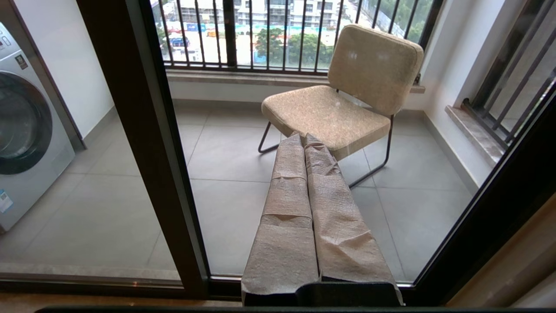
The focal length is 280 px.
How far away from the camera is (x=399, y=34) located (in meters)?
2.03

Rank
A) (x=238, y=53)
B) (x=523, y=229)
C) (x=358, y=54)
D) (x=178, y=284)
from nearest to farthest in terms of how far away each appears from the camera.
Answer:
(x=523, y=229) < (x=178, y=284) < (x=358, y=54) < (x=238, y=53)

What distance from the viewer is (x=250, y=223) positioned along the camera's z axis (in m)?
1.52

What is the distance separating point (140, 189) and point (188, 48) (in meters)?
1.16

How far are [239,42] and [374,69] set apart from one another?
1049 millimetres

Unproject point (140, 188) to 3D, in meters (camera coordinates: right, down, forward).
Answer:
(-0.820, 0.144, 1.630)

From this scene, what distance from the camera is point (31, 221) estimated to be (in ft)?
4.75

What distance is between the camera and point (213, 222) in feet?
4.96

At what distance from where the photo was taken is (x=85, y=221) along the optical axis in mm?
1464

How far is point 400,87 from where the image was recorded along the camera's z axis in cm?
149.4

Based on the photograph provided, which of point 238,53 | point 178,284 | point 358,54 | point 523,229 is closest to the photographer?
point 523,229

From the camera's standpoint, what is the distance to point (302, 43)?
210.0 cm

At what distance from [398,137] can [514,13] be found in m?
0.92

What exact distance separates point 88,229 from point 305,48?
5.943 feet

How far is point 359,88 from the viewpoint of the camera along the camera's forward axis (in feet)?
5.61

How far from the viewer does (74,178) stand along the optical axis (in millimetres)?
1612

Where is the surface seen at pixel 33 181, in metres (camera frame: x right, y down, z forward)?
(-1.199, 0.080, 1.342)

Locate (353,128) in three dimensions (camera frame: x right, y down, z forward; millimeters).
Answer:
(370, -184, 1486)

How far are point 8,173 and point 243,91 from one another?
1.49 metres

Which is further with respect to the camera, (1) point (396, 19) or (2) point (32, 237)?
(1) point (396, 19)

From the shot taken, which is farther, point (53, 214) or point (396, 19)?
point (396, 19)

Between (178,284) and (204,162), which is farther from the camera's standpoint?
(204,162)

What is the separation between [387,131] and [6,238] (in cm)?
201.9
